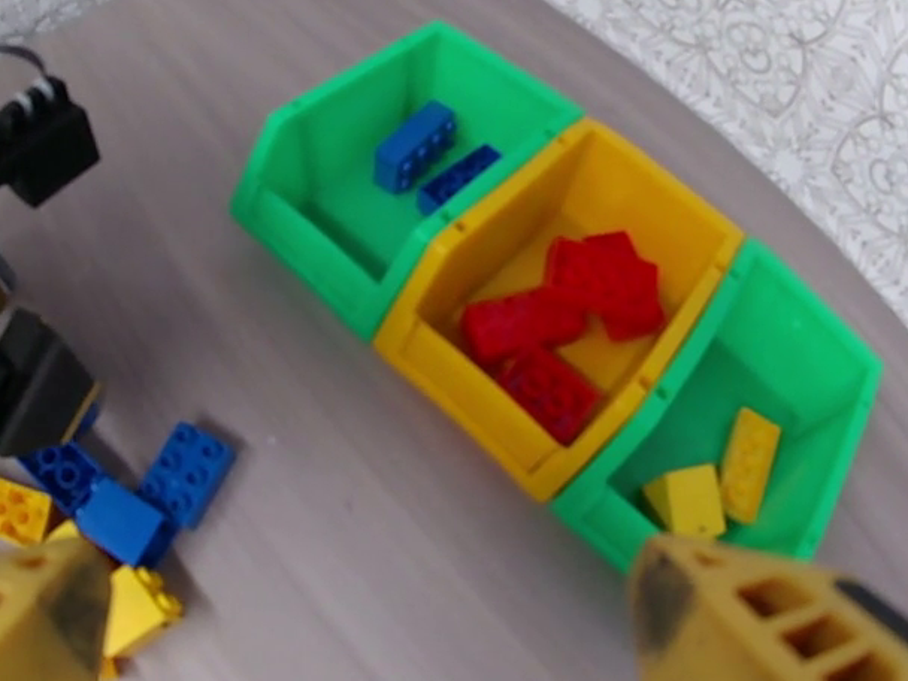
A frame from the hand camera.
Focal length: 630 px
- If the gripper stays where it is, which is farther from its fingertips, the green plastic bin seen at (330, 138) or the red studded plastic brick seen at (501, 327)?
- the green plastic bin
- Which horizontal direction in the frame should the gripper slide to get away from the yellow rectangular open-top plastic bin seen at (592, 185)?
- left
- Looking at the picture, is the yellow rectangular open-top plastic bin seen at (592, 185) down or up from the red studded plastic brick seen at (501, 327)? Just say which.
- up
